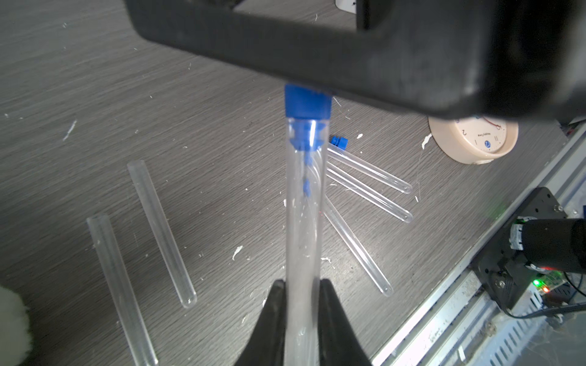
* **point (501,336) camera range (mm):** 264
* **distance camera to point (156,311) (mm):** 197
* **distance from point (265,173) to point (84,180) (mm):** 183
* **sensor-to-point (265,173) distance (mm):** 248
